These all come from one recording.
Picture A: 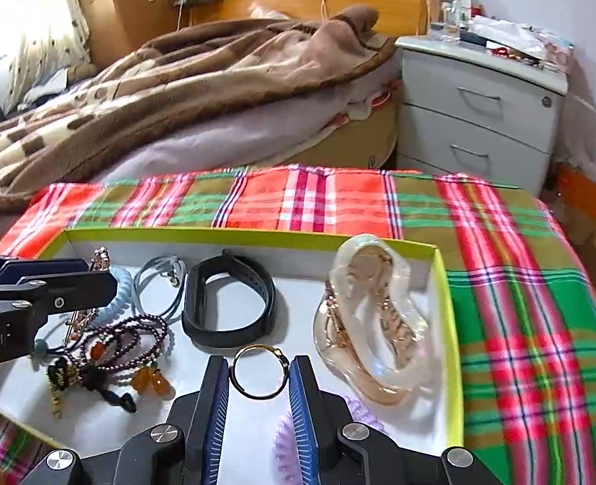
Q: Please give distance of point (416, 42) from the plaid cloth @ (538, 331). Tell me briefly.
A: Approximately 72.4 centimeters.
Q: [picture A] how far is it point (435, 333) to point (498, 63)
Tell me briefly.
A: 68.7 centimeters
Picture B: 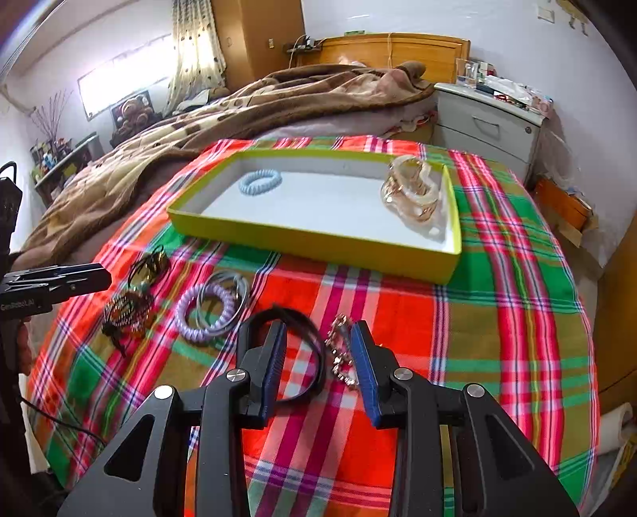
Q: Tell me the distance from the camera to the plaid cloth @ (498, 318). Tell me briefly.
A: It's roughly 14.2 centimeters from the lens.
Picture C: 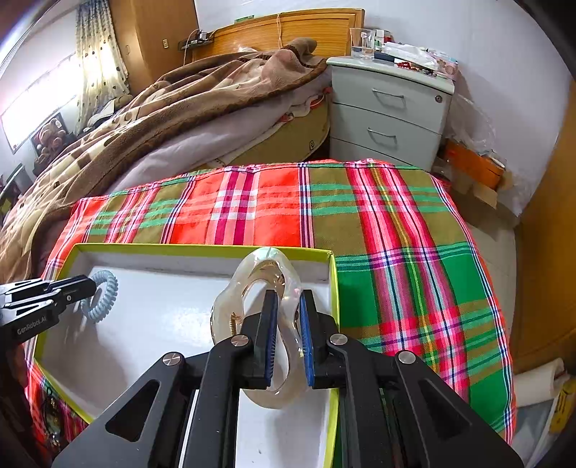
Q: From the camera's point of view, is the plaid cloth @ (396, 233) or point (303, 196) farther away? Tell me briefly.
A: Point (303, 196) is further.
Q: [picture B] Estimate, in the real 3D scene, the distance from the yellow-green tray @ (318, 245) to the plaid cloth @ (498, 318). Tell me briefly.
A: 14.8 centimeters or so.
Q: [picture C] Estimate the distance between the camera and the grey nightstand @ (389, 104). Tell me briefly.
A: About 52.3 centimeters.
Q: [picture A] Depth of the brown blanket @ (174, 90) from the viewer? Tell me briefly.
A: I'd say 54.9 centimeters.
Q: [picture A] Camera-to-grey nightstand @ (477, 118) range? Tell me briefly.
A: That's 66.6 centimeters.
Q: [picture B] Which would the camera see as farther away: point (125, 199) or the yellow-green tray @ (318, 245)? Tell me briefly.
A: Point (125, 199), by depth.
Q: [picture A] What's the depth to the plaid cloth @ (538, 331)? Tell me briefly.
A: Roughly 17.4 centimeters.
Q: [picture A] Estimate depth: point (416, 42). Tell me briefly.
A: The depth is 66.7 centimeters.
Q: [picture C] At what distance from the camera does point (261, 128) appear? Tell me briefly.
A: The camera is 53.3 centimeters from point (261, 128).
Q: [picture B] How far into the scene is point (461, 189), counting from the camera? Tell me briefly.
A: Around 25.2 centimeters.
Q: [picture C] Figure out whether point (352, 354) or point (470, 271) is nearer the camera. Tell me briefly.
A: That's point (352, 354).
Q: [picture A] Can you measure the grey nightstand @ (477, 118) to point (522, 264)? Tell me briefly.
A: The distance is about 58.9 centimeters.
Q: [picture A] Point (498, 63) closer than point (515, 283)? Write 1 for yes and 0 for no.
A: 0
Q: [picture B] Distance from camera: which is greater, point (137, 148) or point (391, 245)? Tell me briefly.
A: Farther: point (137, 148)
